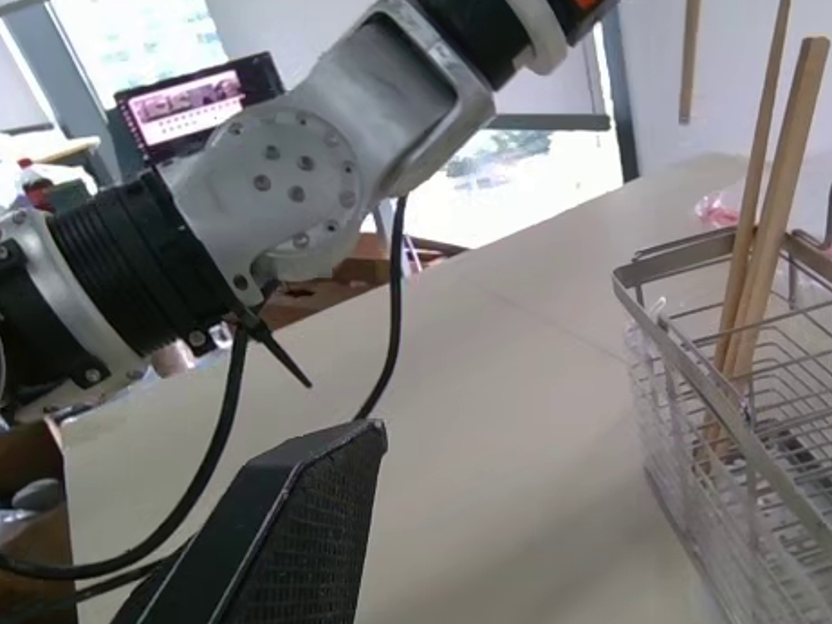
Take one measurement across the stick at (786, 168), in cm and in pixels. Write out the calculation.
Actual span ≈ 14.4 cm
Endpoints: (737, 375), (817, 38)
Span in pixels = √((817 - 737)² + (375 - 38)²) = 346 px
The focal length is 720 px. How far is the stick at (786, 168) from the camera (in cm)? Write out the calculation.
Depth = focal length × actual span / span in pixels = 720 × 14.4 / 346 = 30.0 cm
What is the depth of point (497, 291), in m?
0.700
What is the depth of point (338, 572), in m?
0.081
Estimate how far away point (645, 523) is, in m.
0.392
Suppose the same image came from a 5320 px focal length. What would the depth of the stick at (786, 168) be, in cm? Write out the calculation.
Depth = focal length × actual span / span in pixels = 5320 × 14.4 / 346 = 221.4 cm
